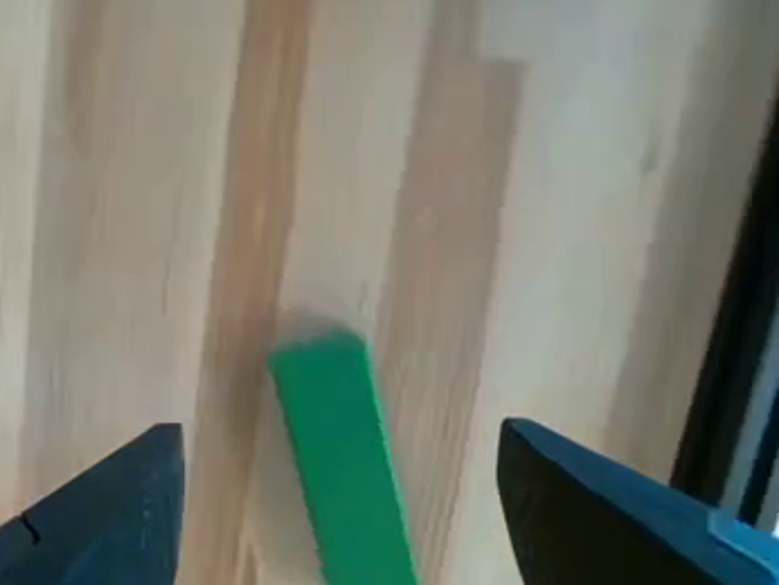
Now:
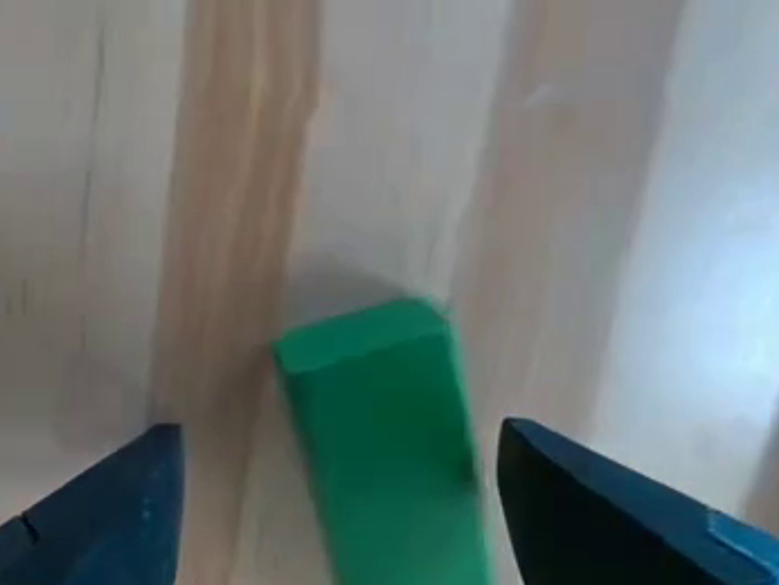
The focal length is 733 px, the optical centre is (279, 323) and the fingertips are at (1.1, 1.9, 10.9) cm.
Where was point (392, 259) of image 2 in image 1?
[339, 310]
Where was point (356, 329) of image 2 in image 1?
[318, 350]
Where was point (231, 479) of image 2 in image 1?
[242, 445]
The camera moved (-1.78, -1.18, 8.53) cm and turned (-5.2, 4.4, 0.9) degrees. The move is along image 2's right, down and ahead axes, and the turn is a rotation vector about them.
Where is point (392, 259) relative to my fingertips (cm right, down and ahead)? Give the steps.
In image 1: (339, 310)
Lens distortion: small
With the camera's turn undone = (339, 310) rotated by (5.2, -4.4, -0.9) degrees = (282, 243)
Shift in x = 282 − 392 = -110 px
Pixels from centre = 282 − 279 = 3 px
Depth = (focal length × move right − pixels from centre × move ahead) / shift = (733 × (-1.78) − 3 × 8.53) / (-110) = (-1304.74 − 25.59) / (-110) = -1330.33 / (-110) = 12.1 cm
Right of the camera = (x − centre x) × depth / focal length = (392 − 279) × 12.1 / 733 = 1.9 cm
Down from the camera = (y − centre y) × depth / focal length = (259 − 323) × 12.1 / 733 = -1.1 cm
Offset = (right, down, depth) − fingertips = (1.9, -1.1, 12.1) − (1.1, 1.9, 10.9) = (0.8, -3.0, 1.2) cm
Between the fingers? no
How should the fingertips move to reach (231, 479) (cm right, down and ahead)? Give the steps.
In image 1: (242, 445)
Lens distortion: small
With the camera's turn undone = (242, 445) rotated by (5.2, -4.4, -0.9) degrees = (187, 379)
Shift in y = 379 − 479 = -100 px
Pixels from centre = 379 − 323 = 56 px
Depth = (focal length × move down − pixels from centre × move ahead) / shift = (733 × (-1.18) − 56 × 8.53) / (-100) = (-864.94 − 477.68) / (-100) = -1342.62 / (-100) = 13.4 cm
Right of the camera = (x − centre x) × depth / focal length = (231 − 279) × 13.4 / 733 = -0.9 cm
Down from the camera = (y − centre y) × depth / focal length = (479 − 323) × 13.4 / 733 = 2.9 cm
Offset = (right, down, depth) − fingertips = (-0.9, 2.9, 13.4) − (1.1, 1.9, 10.9) = (-2.0, 1.0, 2.5) cm
Between the fingers? no
